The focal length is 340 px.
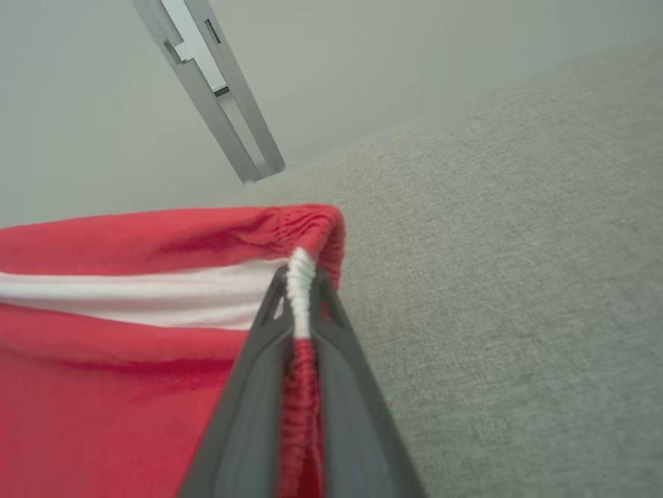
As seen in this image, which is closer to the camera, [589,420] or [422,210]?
[589,420]

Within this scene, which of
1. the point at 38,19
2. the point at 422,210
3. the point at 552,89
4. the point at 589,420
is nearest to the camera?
the point at 589,420

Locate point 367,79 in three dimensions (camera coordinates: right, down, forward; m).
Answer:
(0.058, -0.271, 0.554)

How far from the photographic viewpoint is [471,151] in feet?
0.79

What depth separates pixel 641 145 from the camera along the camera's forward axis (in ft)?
0.64

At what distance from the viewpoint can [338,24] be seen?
0.50 metres

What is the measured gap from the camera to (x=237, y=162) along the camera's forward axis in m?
0.62

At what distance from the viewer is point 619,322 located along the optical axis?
0.432ft

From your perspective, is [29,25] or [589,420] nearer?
[589,420]

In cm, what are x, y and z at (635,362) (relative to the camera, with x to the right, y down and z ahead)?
(10.0, 3.7, 12.1)

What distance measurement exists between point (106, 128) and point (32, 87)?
126 millimetres

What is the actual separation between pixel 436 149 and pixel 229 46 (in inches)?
16.04

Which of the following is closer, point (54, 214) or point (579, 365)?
point (579, 365)

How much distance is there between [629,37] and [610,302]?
65.6cm

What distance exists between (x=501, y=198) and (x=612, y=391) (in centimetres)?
10.7

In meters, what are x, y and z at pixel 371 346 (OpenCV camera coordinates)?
(0.017, 0.043, 0.151)

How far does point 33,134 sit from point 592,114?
764mm

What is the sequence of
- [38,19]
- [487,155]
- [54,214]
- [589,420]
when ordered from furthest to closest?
[54,214] → [38,19] → [487,155] → [589,420]

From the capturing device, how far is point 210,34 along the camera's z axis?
486mm

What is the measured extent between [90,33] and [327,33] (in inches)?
14.02

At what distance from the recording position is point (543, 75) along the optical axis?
0.958 feet

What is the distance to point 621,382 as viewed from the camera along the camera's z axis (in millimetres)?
118

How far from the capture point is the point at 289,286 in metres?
0.09
